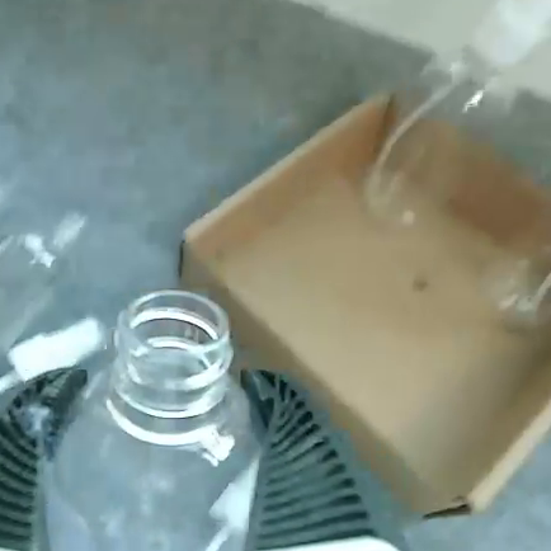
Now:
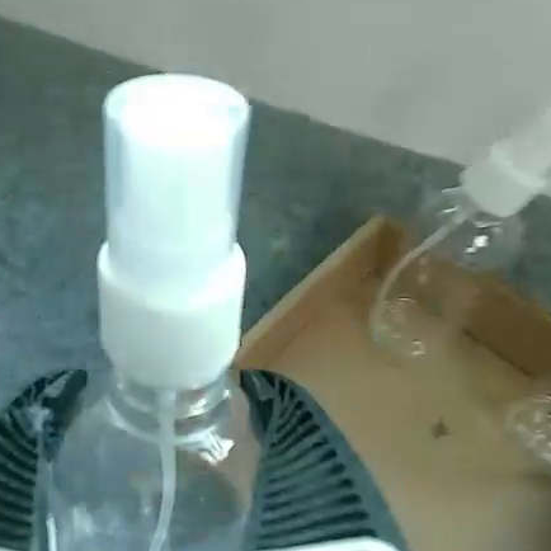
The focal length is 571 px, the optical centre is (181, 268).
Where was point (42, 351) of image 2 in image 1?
[63, 198]
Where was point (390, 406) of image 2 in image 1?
[378, 262]
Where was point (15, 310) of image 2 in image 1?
[38, 162]
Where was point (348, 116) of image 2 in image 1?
[361, 10]
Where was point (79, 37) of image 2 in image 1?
out of view
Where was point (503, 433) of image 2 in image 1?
[476, 289]
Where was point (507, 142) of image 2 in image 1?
out of view
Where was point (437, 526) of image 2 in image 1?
[411, 357]
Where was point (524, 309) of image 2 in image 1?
[508, 178]
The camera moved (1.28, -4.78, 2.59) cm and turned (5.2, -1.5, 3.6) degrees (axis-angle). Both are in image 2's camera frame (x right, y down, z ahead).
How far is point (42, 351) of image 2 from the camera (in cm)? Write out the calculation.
Same point in image 1: (63, 198)
Lens distortion: small
Without the rotation = (63, 198) rotated by (-5.2, 1.5, -3.6) degrees = (77, 257)
Disparity in y = 257 - 351 = -94 px
Pixels from centre = 257 - 268 = -11 px
Depth = (focal length × move down - pixels from centre × move ahead) / disparity = (571 × (-4.78) - (-11) × 2.59) / (-94) = (-2729.38 - (-28.49)) / (-94) = -2700.89 / (-94) = 28.7 cm
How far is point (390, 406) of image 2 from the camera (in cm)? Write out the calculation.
Same point in image 1: (378, 262)
Lens distortion: small
Without the rotation = (378, 262) rotated by (-5.2, 1.5, -3.6) degrees = (396, 301)
Disparity in y = 301 - 406 = -105 px
Pixels from centre = 301 - 268 = 33 px
Depth = (focal length × move down - pixels from centre × move ahead) / disparity = (571 × (-4.78) - 33 × 2.59) / (-105) = (-2729.38 - 85.47) / (-105) = -2814.85 / (-105) = 26.8 cm
